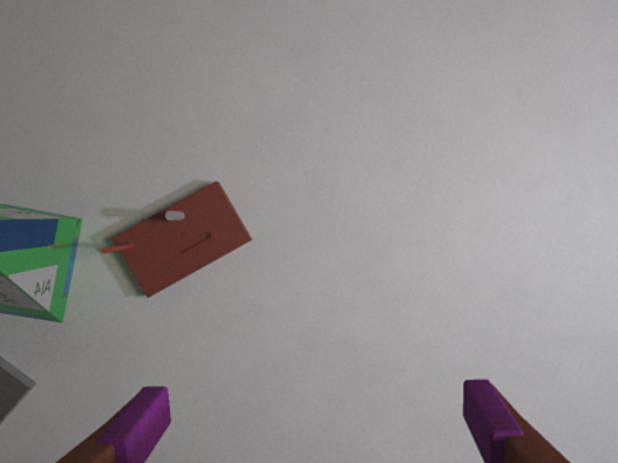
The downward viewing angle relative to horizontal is 87 degrees.
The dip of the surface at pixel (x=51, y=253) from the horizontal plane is 90 degrees.
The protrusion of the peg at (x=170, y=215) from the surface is 3.4 centimeters.
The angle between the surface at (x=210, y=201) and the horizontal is 0 degrees.
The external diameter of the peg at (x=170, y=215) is 0.9 centimeters.
